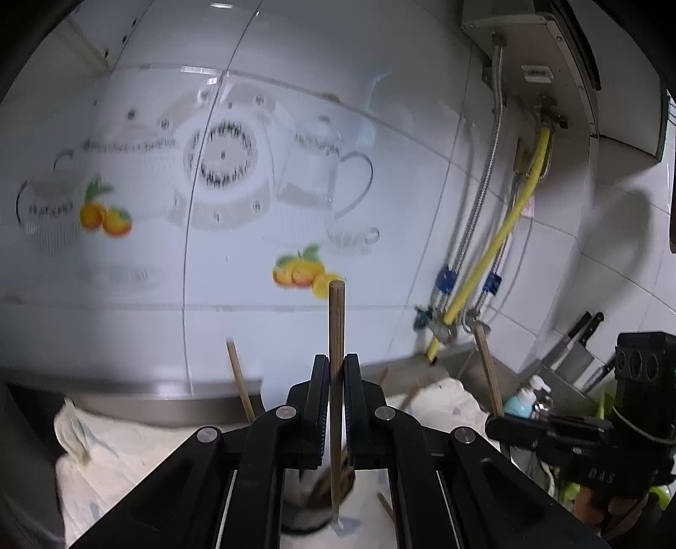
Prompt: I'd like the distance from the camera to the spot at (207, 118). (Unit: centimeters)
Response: 17.8 cm

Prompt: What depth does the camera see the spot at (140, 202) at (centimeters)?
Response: 18.1 cm

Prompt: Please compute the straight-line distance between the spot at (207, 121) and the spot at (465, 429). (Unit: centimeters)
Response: 28.2 cm

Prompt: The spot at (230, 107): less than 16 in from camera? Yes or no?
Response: yes

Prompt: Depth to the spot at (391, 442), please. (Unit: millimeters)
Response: 68 mm

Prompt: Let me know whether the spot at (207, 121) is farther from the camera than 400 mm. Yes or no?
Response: no

